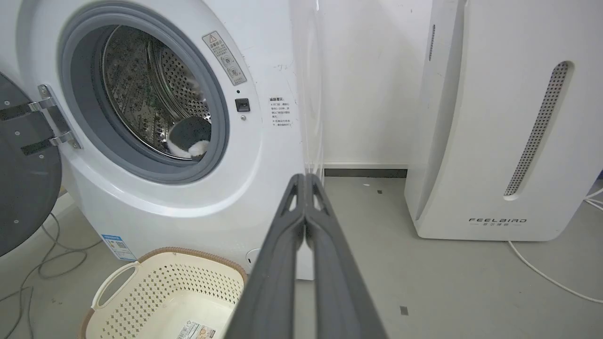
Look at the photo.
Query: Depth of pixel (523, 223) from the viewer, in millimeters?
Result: It's 592 millimeters away.
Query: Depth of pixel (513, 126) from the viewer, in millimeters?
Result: It's 460 millimeters away.
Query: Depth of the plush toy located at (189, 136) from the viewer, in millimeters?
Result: It's 619 millimeters away.
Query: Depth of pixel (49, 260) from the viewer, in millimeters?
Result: It's 759 millimeters away.
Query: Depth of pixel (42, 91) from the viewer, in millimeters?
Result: It's 435 millimeters away.
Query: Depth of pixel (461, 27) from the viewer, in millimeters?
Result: It's 422 millimeters away.
